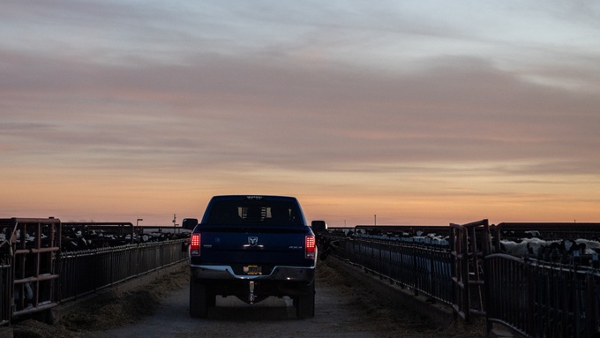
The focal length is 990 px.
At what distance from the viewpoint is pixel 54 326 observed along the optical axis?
16.4 m

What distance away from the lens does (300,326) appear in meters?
18.3

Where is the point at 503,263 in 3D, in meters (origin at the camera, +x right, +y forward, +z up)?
(2.78, 13.70, -1.30)

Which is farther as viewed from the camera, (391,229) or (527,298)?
(391,229)

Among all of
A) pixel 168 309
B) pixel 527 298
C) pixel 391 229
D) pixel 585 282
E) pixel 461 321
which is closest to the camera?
pixel 585 282

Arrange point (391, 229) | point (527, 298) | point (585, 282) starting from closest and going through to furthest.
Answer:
point (585, 282) → point (527, 298) → point (391, 229)

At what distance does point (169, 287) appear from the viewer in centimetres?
2967

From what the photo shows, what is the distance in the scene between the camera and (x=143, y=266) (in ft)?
103

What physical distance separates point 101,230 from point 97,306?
33.4 m

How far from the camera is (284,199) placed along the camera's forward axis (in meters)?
21.6

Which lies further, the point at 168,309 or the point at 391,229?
the point at 391,229

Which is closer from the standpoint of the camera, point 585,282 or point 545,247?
point 585,282

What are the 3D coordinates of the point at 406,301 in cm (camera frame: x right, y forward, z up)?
(238, 2229, -297)

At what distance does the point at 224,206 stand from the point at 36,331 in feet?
24.3

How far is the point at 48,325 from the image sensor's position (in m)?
16.0

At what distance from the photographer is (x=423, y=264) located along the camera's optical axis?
21.3 m

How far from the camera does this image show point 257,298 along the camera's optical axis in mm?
20181

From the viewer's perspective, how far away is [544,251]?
1786 centimetres

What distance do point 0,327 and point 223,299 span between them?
1148 centimetres

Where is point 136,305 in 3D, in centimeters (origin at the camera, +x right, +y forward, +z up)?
(-352, 2115, -295)

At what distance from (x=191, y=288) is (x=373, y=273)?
13.6 m

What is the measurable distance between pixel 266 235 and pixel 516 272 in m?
7.48

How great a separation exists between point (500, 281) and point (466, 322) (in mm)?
2445
